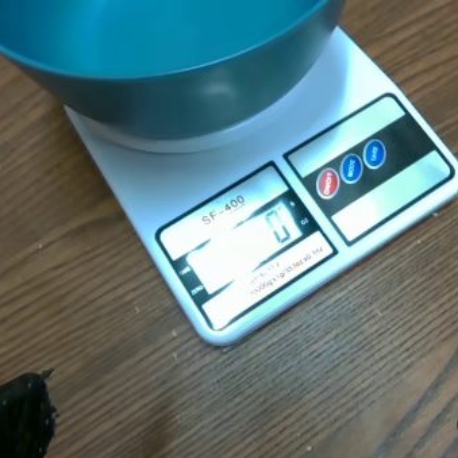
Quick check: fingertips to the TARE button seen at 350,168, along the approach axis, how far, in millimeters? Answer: 140 millimeters
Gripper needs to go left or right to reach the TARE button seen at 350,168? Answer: right
